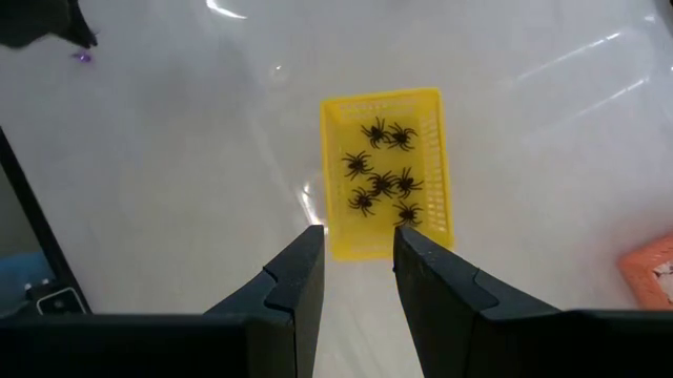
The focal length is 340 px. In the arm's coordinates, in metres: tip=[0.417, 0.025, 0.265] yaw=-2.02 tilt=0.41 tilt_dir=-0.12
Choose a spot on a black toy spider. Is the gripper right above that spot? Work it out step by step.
Black toy spider: pixel (401, 141)
Spot straight below the gripper: (378, 211)
Offset right in the picture ≈ 0.024 m
Offset up in the picture ≈ 0.075 m
Picture right, in the arm's axes = (cos(yaw), sin(yaw)) = (cos(-2.02), sin(-2.02)) = (-0.434, -0.901)
Picture up, in the arm's axes = (-sin(yaw), cos(yaw)) = (0.901, -0.434)
Move = offset right × picture right + offset up × picture up = 0.024 × (-0.434, -0.901) + 0.075 × (0.901, -0.434) = (0.057, -0.054) m
Target = tip + move = (0.417, 0.025) + (0.057, -0.054) = (0.474, -0.029) m
Distance to move = √(0.057² + (-0.054)²) = 0.079 m
Lined up (within 0.02 m)? 0.079 ≥ 0.02, so no
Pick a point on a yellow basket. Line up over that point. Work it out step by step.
Yellow basket: pixel (395, 111)
Spot straight below the gripper: (378, 211)
Offset right in the picture ≈ 0.018 m
Offset up in the picture ≈ 0.103 m
Picture right, in the arm's axes = (cos(yaw), sin(yaw)) = (cos(-2.02), sin(-2.02)) = (-0.434, -0.901)
Picture up, in the arm's axes = (-sin(yaw), cos(yaw)) = (0.901, -0.434)
Move = offset right × picture right + offset up × picture up = 0.018 × (-0.434, -0.901) + 0.103 × (0.901, -0.434) = (0.085, -0.061) m
Target = tip + move = (0.417, 0.025) + (0.085, -0.061) = (0.502, -0.036) m
Distance to move = √(0.085² + (-0.061)²) = 0.105 m
Lined up before the move (within 0.02 m)? 0.105 ≥ 0.02, so no
